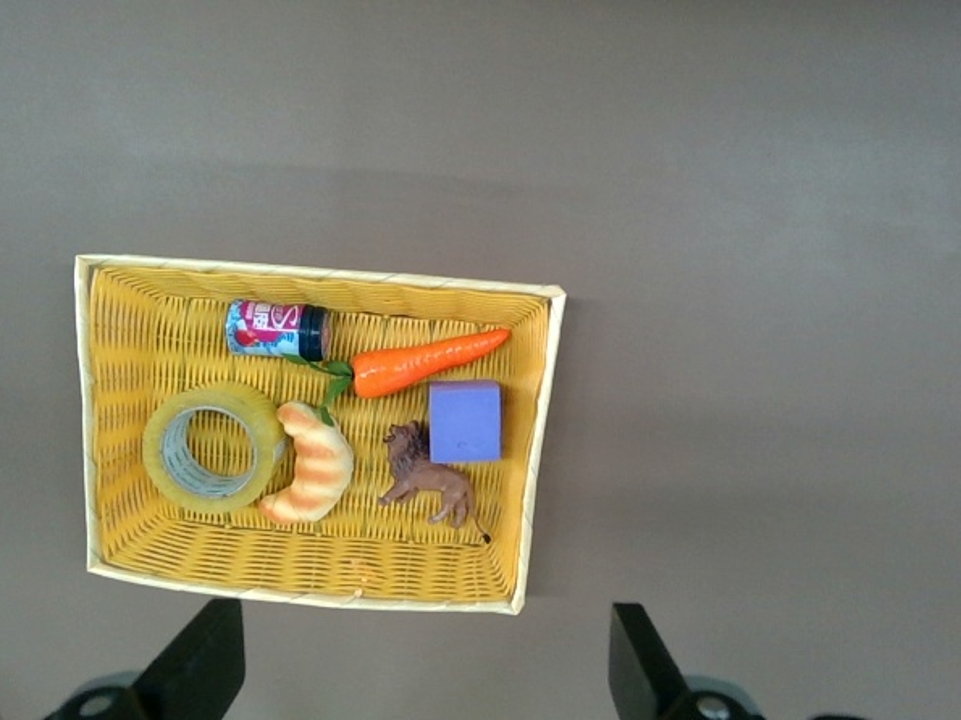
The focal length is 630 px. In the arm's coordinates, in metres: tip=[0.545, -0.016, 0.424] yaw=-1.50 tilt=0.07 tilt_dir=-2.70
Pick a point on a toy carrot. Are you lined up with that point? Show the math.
Toy carrot: at (378, 372)
Where the gripper would land: (445, 373)
Gap right in the picture ≈ -0.057 m
Gap up in the picture ≈ 0.006 m
Picture right, in the arm's axes = (cos(yaw), sin(yaw)) = (cos(-1.50), sin(-1.50)) = (0.071, -0.997)
Picture up, in the arm's axes = (-sin(yaw), cos(yaw)) = (0.997, 0.071)
Move = gap right · picture right + gap up · picture up = -0.057 · (0.071, -0.997) + 0.006 · (0.997, 0.071) = (0.002, 0.057) m
New position = tip + move = (0.545, -0.016) + (0.002, 0.057) = (0.547, 0.041) m
Distance to move = √(0.002² + 0.057²) = 0.057 m
Lined up (within 0.02 m)? 0.057 ≥ 0.02, so no
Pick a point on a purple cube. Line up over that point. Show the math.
Purple cube: at (464, 407)
Where the gripper would land: (445, 373)
Gap right in the picture ≈ 0.015 m
Gap up in the picture ≈ -0.022 m
Picture right, in the arm's axes = (cos(yaw), sin(yaw)) = (cos(-1.50), sin(-1.50)) = (0.071, -0.997)
Picture up, in the arm's axes = (-sin(yaw), cos(yaw)) = (0.997, 0.071)
Move = gap right · picture right + gap up · picture up = 0.015 · (0.071, -0.997) + (-0.022) · (0.997, 0.071) = (-0.021, -0.017) m
New position = tip + move = (0.545, -0.016) + (-0.021, -0.017) = (0.524, -0.033) m
Distance to move = √((-0.021)² + (-0.017)²) = 0.027 m
Lined up already (within 0.02 m)? 0.027 ≥ 0.02, so no
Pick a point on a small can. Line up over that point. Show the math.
Small can: at (260, 326)
Where the gripper would land: (445, 373)
Gap right in the picture ≈ -0.151 m
Gap up in the picture ≈ 0.048 m
Picture right, in the arm's axes = (cos(yaw), sin(yaw)) = (cos(-1.50), sin(-1.50)) = (0.071, -0.997)
Picture up, in the arm's axes = (-sin(yaw), cos(yaw)) = (0.997, 0.071)
Move = gap right · picture right + gap up · picture up = -0.151 · (0.071, -0.997) + 0.048 · (0.997, 0.071) = (0.037, 0.154) m
New position = tip + move = (0.545, -0.016) + (0.037, 0.154) = (0.582, 0.138) m
Distance to move = √(0.037² + 0.154²) = 0.158 m
Lined up already (within 0.02 m)? 0.158 ≥ 0.02, so no
